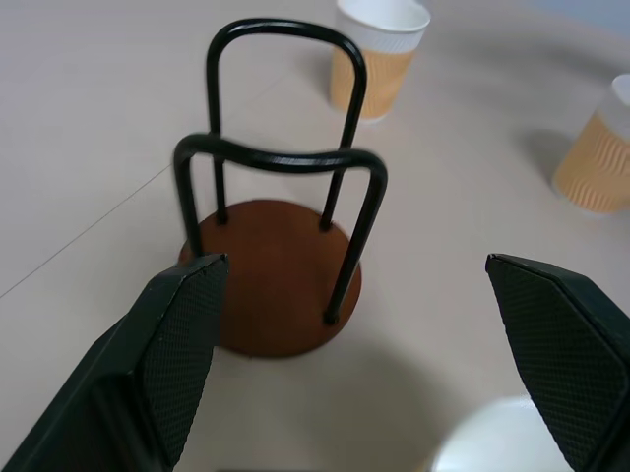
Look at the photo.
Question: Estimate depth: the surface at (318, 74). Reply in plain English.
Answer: The surface at (318, 74) sits 14.9 inches from the camera.

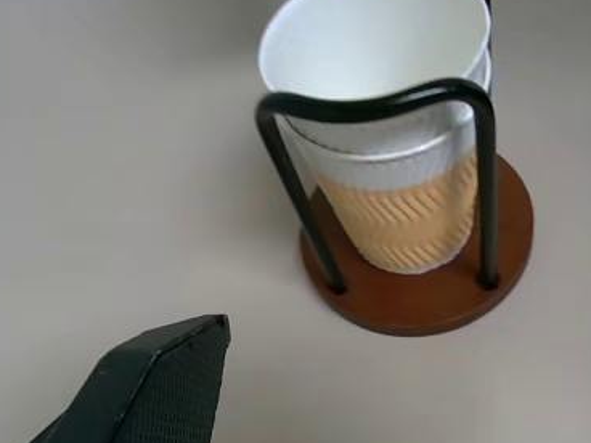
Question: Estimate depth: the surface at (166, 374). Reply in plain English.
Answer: The surface at (166, 374) sits 3.1 inches from the camera.

